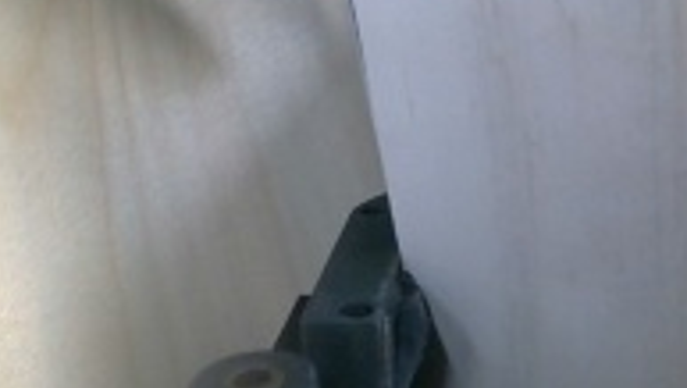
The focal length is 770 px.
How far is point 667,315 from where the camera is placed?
0.216ft

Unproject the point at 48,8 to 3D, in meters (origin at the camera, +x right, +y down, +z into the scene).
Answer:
(-0.052, -0.033, 0.152)

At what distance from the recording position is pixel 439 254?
0.267 ft

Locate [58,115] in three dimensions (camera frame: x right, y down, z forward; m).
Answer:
(-0.047, -0.013, 0.141)

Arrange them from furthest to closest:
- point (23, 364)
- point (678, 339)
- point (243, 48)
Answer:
point (243, 48)
point (23, 364)
point (678, 339)

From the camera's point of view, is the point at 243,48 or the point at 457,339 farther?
the point at 243,48

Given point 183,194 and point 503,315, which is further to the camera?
point 183,194

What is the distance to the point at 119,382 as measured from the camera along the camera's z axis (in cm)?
12.2

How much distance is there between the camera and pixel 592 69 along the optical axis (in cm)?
6.4

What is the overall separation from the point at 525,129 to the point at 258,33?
0.101 meters

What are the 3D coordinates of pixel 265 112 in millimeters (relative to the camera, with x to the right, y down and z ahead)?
(-14, -16, 153)

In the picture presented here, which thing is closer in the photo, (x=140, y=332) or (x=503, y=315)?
(x=503, y=315)

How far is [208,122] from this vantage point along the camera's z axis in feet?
0.487

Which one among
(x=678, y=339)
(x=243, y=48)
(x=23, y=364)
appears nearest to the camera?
(x=678, y=339)

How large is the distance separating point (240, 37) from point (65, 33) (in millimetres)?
31

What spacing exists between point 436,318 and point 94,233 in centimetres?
6.9

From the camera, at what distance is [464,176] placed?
0.077 meters

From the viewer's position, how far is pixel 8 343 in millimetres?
121

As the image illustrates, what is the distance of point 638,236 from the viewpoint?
6.6 cm

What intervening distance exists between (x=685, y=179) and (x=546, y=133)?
0.043ft

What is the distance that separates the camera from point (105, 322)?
0.126 meters

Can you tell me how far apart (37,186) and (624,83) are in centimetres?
10.1
